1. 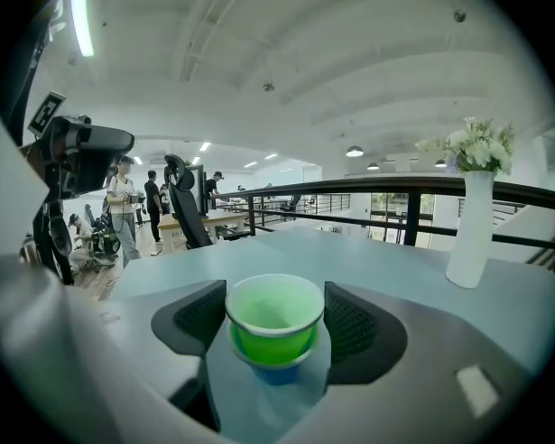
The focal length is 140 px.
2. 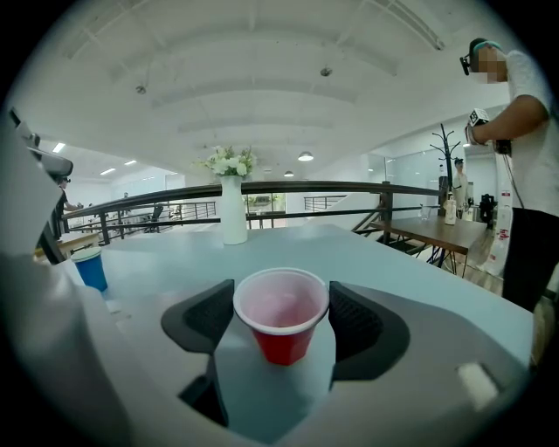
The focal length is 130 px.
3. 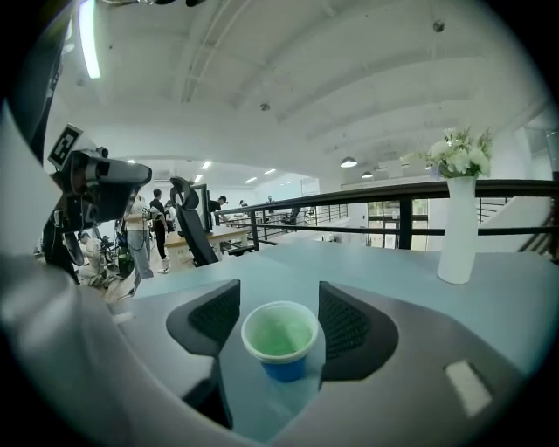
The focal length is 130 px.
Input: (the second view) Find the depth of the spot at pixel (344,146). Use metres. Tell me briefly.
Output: Estimated at 3.81 m.
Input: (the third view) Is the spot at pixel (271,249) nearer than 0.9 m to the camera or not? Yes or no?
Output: Yes.
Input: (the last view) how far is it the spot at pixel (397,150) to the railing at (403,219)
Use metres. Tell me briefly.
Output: About 6.03 m, straight-line.
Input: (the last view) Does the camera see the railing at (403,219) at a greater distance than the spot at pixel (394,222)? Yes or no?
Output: No.
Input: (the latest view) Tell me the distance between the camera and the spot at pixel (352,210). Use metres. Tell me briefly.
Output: Around 7.22 m.
